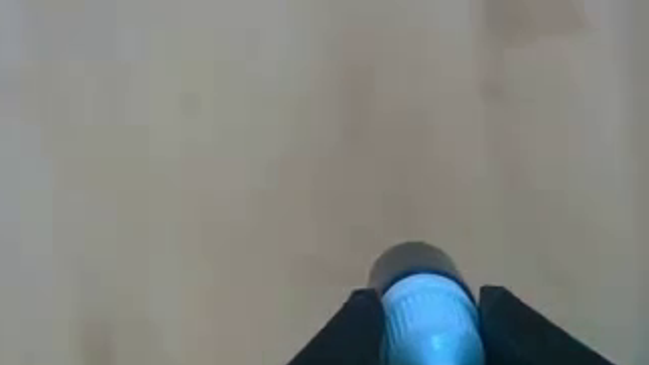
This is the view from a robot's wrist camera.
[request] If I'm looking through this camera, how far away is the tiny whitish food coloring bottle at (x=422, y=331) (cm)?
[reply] about 9.0 centimeters
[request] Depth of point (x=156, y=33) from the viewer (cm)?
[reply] about 20.1 centimeters
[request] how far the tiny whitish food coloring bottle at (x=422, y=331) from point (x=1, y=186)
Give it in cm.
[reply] about 15.9 centimeters
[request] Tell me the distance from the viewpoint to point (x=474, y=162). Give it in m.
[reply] about 0.210 meters
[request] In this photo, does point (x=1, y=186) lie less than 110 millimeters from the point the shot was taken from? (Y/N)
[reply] N
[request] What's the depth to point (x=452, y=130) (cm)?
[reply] about 20.8 centimeters
